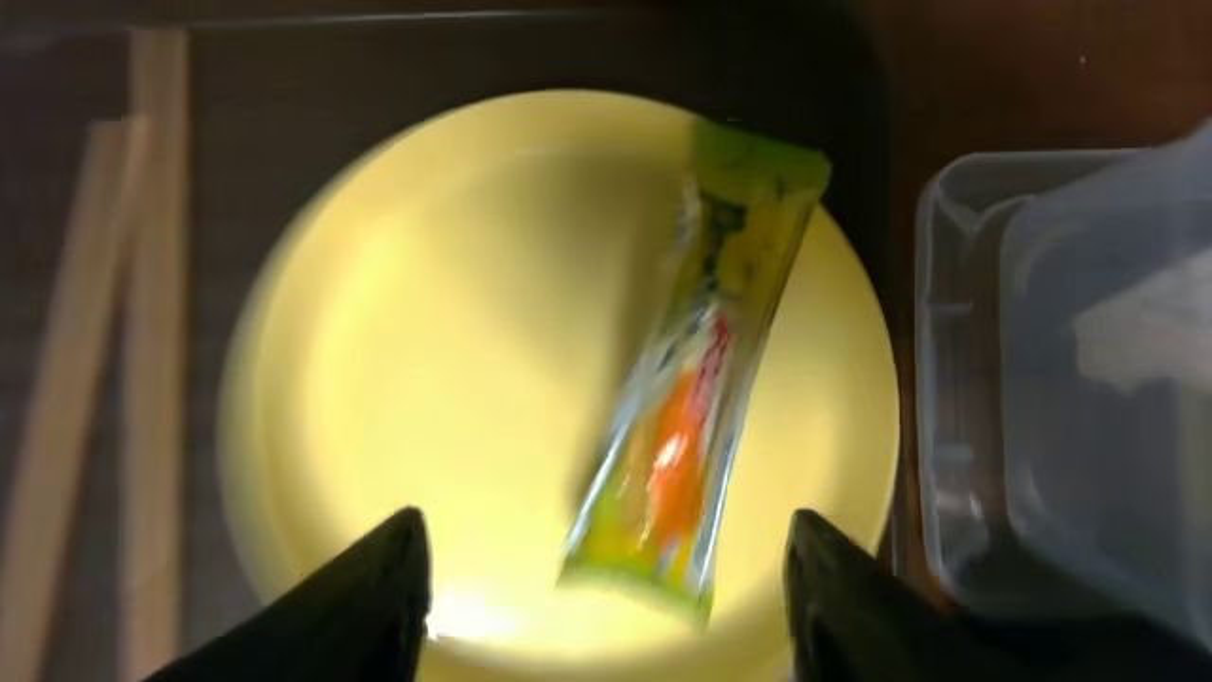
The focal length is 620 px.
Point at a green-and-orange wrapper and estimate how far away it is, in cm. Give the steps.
Position in the image: (692, 400)
Edges: (633, 592), (757, 136)
Span in pixels = sqrt((757 - 633)**2 + (592 - 136)**2) = 473 px
Real span ~ 13.8 cm
Depth = focal length * real span / span in pixels = 620 * 13.8 / 473 = 18.1 cm
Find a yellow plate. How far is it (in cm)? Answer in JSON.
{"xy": [438, 381], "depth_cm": 19.3}
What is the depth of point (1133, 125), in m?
0.199
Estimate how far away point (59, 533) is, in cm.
19.2
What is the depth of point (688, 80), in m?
0.198
